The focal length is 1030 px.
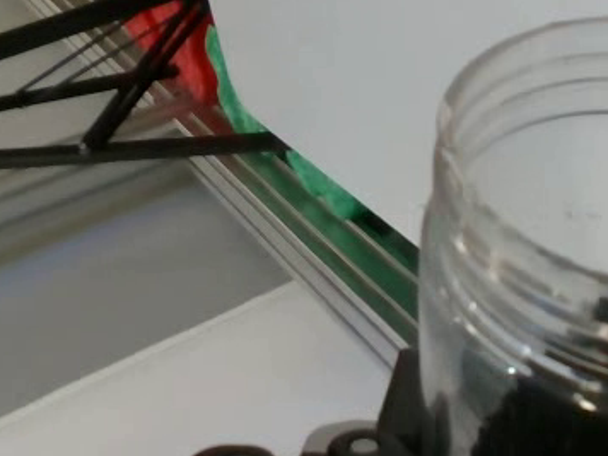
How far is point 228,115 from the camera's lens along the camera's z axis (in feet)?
3.487

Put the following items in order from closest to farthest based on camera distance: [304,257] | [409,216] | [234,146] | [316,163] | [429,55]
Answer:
[429,55] < [409,216] < [316,163] < [234,146] < [304,257]

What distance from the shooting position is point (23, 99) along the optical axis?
1.018 metres

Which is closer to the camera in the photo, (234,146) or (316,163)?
(316,163)

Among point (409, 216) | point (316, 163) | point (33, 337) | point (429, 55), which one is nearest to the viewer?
point (429, 55)

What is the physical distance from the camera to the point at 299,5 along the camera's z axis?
0.631m

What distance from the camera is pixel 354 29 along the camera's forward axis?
1.886 feet

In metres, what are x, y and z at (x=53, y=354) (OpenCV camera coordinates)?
(-0.222, 0.113, 0.948)

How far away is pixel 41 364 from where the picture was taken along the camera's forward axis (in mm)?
939

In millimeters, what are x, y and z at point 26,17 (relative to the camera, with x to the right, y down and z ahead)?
(-437, -334, 1681)

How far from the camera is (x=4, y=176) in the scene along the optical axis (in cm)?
110.5

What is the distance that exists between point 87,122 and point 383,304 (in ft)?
1.949

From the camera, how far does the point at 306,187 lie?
0.937 meters

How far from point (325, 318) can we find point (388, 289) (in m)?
0.123

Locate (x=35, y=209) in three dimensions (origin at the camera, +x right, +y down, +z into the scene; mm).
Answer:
(-280, -20, 1110)

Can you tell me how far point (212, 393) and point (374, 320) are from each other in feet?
0.545

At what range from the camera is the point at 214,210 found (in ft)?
3.596

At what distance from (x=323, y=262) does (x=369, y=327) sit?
0.078 meters

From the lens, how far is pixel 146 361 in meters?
0.918

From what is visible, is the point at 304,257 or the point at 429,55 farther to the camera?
the point at 304,257

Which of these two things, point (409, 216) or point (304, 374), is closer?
point (409, 216)

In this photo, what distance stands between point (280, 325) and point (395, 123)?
0.379 metres

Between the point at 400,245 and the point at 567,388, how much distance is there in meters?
0.729
